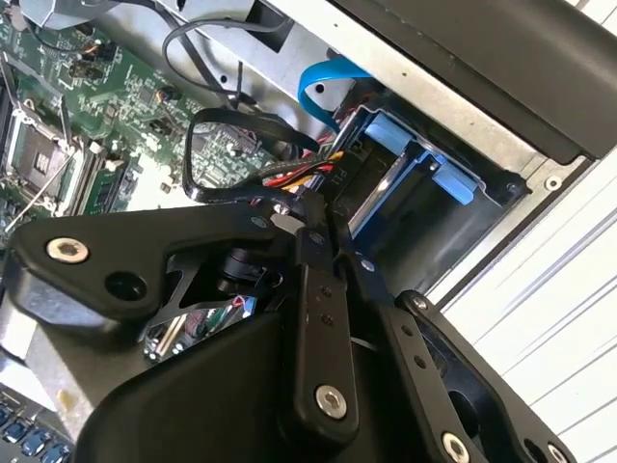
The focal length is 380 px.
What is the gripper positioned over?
The inside of an open computer case
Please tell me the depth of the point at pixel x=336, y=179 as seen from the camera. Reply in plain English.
The point at pixel x=336, y=179 lies at roughly 16.0 cm from the camera.
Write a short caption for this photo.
A black robotic gripper reaches into an open computer case with a green circuit board and loose cables.
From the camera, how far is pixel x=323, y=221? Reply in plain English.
Pixel x=323, y=221 lies at roughly 13.5 cm from the camera.
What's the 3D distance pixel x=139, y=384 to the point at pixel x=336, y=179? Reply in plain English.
The vector from pixel x=139, y=384 to the point at pixel x=336, y=179 has a length of 11.6 cm.
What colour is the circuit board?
Green
